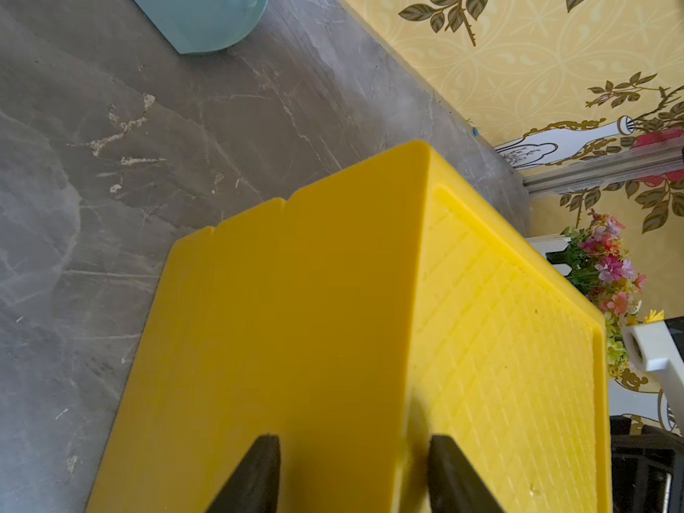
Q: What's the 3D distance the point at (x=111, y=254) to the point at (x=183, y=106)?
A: 11.8 cm
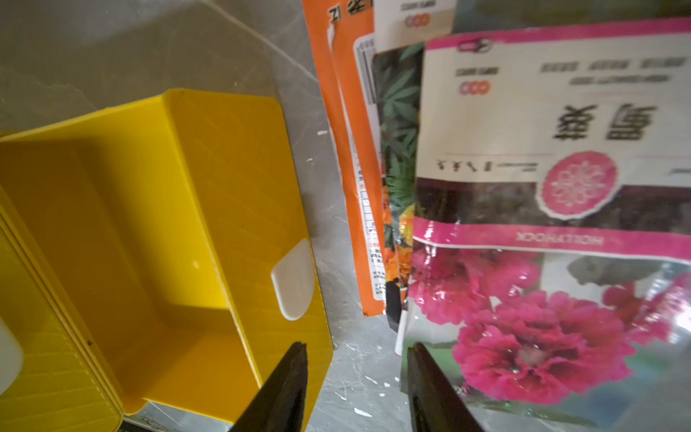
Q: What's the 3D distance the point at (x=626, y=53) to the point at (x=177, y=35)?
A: 20.8 cm
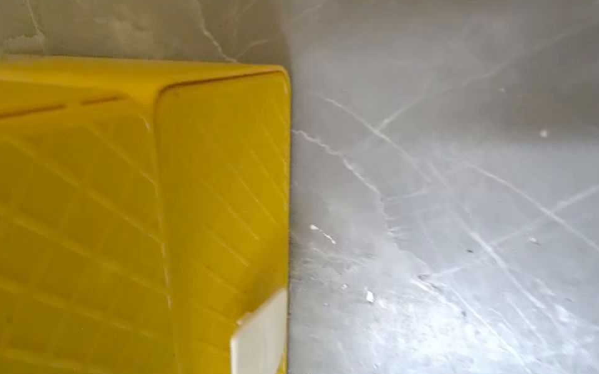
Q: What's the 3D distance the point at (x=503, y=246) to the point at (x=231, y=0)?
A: 12.9 cm
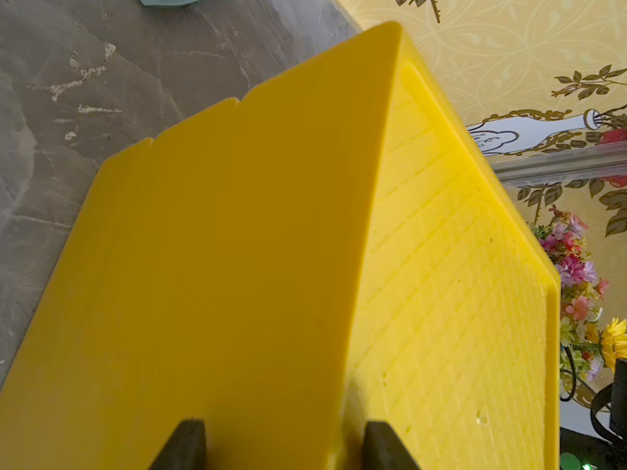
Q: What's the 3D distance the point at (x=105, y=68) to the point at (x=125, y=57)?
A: 1.9 cm
